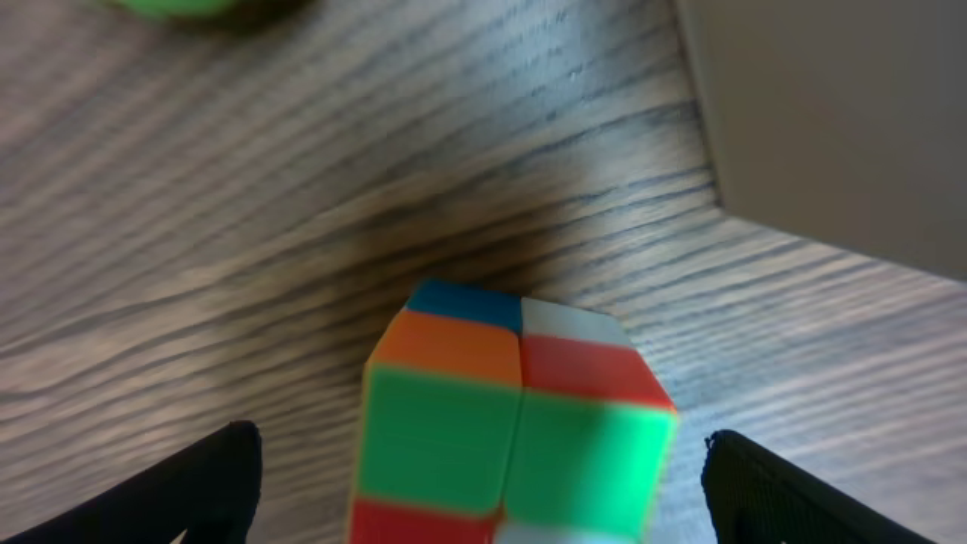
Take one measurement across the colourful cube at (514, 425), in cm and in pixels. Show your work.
Actual span ≈ 4.8 cm
Edge pixels: (365, 409), (670, 442)
Span in the image = √((670 - 365)² + (442 - 409)²) = 307 px
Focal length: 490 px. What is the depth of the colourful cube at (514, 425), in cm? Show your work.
Distance = focal length × actual span / span in the image = 490 × 4.8 / 307 = 7.7 cm
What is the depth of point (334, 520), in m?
0.14
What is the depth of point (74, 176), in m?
0.12
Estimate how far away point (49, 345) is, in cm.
13.4
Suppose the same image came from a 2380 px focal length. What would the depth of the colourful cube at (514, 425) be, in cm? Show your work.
Distance = focal length × actual span / span in the image = 2380 × 4.8 / 307 = 37.2 cm
